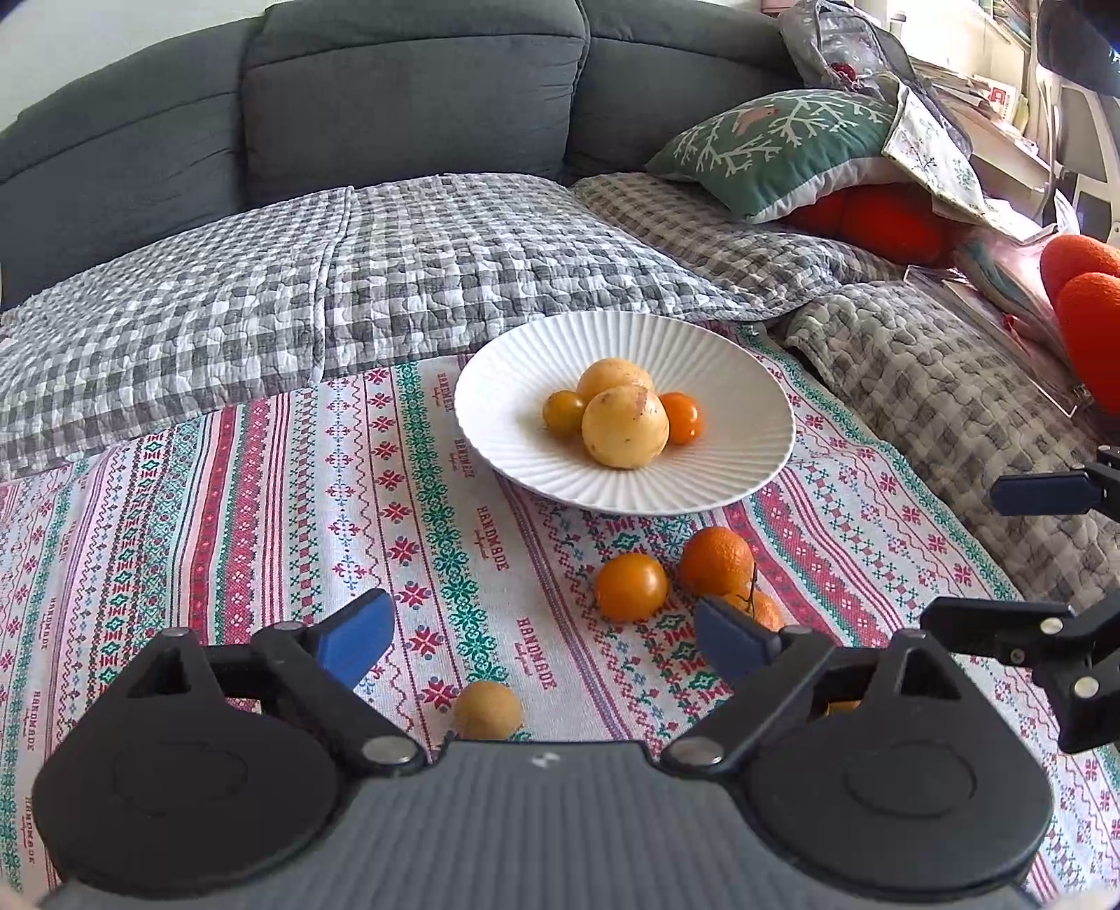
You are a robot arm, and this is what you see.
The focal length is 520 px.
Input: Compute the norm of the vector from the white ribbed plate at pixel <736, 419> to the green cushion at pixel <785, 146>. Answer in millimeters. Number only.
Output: 390
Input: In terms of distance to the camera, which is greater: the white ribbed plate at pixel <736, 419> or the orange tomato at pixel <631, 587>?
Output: white ribbed plate
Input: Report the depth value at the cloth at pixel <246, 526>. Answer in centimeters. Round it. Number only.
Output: 28
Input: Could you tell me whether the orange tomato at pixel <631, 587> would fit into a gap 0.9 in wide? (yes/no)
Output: No
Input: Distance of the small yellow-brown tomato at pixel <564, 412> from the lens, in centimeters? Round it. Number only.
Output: 31
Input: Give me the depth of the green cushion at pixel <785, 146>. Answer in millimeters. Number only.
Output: 456
